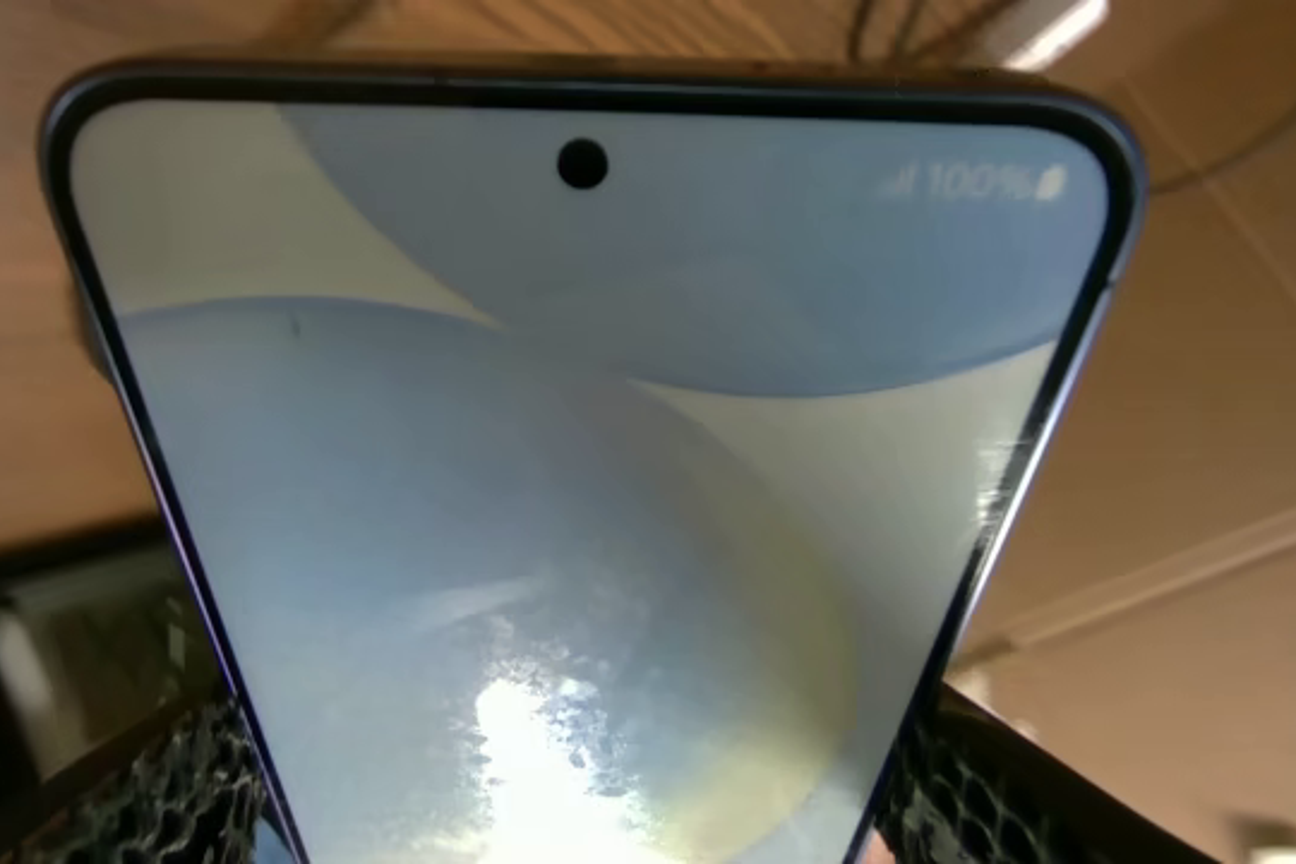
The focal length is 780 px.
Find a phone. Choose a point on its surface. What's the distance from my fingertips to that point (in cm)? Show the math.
Where the fingertips would meet: at (582, 709), depth ≈ 9.5 cm
Phone: at (596, 339), depth ≈ 6.3 cm
Ahead = object depth - fingertip depth = 6.3 - 9.5 = -3.2 cm
Right of the fingertips ≈ 0.1 cm
Down from the fingertips ≈ -4.1 cm
Straight-line distance = √(ahead² + right² + down²) = √((-3.2)² + 0.1² + (-4.1)²) = 5.2 cm
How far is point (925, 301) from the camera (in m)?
0.06
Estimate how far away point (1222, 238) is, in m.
0.71
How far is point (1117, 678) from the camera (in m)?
0.81
